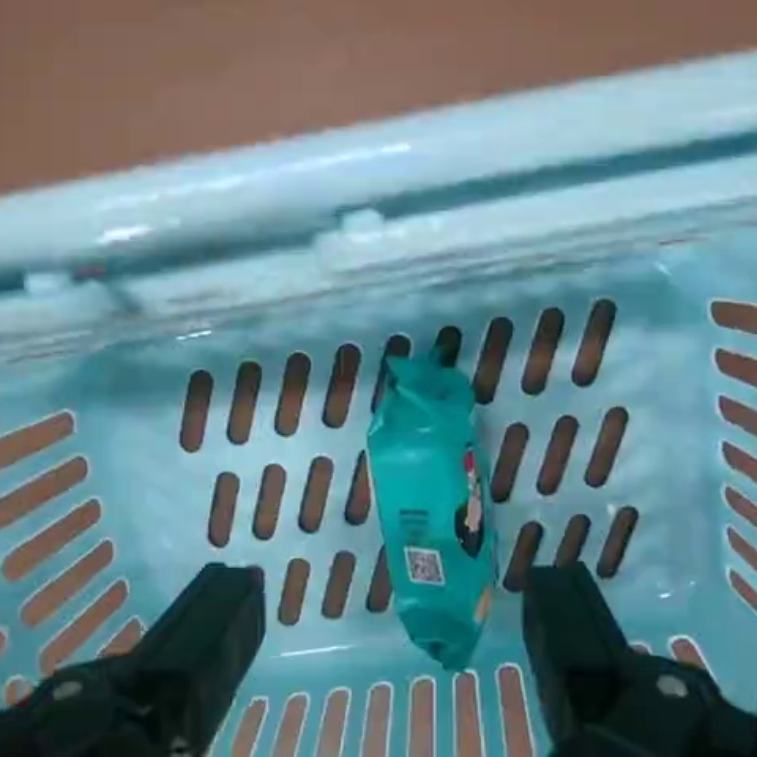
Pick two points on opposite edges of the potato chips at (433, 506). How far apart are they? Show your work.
True span ≈ 12.4 cm
Edges: (410, 357), (458, 669)
Apparent span = sqrt((458 - 410)^2 + (669 - 357)^2) = 316 px
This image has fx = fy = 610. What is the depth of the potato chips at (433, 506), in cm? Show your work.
Depth = focal length * true span / apparent span = 610 * 12.4 / 316 = 23.9 cm
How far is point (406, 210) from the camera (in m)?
0.08
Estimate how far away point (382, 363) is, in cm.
26.2
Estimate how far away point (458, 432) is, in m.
0.23
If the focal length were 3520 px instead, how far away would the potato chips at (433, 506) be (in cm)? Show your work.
Depth = focal length * true span / apparent span = 3520 * 12.4 / 316 = 138.1 cm
